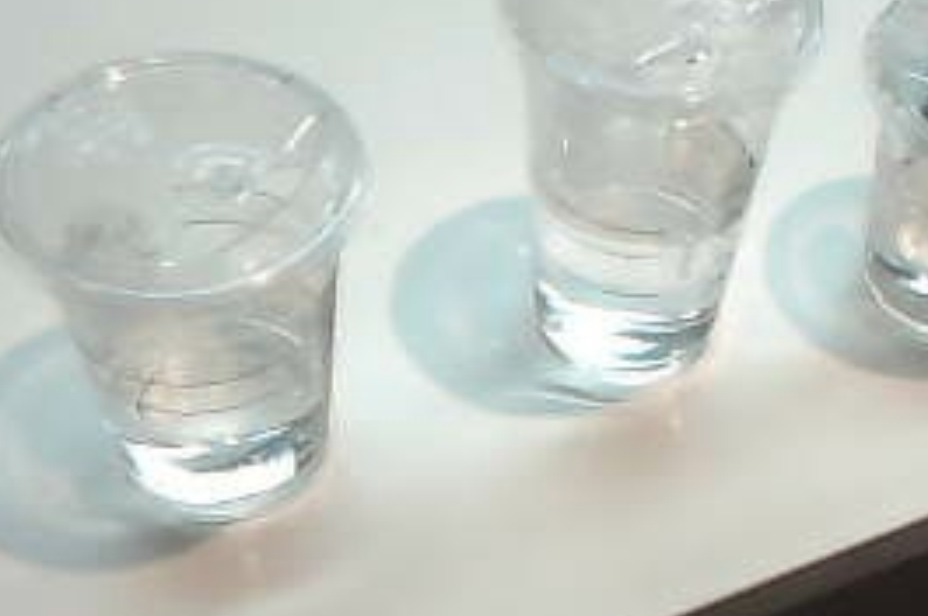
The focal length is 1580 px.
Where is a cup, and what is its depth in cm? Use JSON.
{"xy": [180, 190], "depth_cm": 42.6}
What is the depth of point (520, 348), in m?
0.559
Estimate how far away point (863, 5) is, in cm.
71.4
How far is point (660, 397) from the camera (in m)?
0.552
